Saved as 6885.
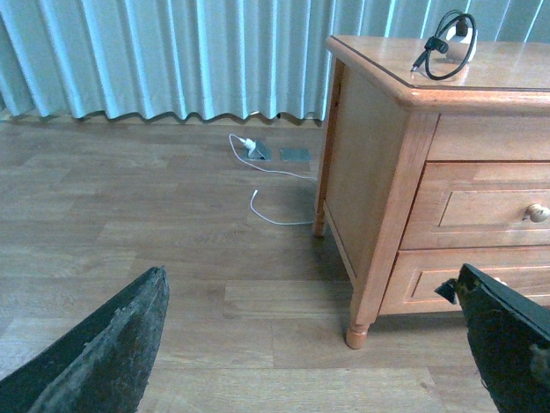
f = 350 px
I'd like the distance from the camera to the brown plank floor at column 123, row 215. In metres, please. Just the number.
1.027
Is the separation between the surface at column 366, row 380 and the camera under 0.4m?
No.
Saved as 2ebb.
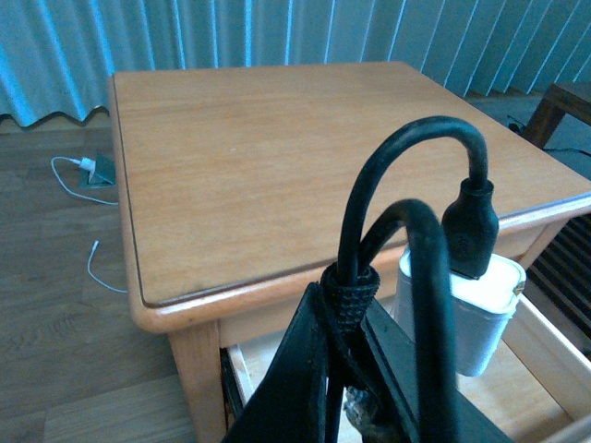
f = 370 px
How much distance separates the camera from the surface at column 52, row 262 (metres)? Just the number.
0.877
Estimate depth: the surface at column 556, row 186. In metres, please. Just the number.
0.399
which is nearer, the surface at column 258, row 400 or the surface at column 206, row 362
surface at column 258, row 400
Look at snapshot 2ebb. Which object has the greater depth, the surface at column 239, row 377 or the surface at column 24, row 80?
surface at column 24, row 80
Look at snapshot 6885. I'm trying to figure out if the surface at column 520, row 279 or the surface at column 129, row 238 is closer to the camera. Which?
surface at column 520, row 279
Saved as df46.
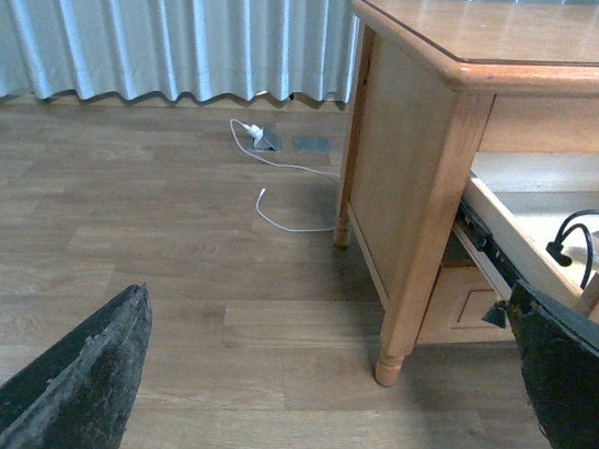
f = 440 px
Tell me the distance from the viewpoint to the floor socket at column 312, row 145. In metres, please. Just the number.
1.421
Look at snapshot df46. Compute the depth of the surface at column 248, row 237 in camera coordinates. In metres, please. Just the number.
1.002
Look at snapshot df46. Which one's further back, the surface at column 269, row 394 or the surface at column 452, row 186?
surface at column 269, row 394
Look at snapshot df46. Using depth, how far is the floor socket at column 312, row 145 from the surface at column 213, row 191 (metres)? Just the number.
0.419
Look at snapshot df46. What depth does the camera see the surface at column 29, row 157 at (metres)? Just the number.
1.237
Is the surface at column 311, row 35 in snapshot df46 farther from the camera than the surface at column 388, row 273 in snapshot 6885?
Yes.
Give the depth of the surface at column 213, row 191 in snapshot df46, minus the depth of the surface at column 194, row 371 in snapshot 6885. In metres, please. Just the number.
0.514
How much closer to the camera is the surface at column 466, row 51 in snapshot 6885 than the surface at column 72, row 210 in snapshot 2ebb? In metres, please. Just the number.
0.511
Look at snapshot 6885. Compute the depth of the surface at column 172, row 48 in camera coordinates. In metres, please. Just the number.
1.456
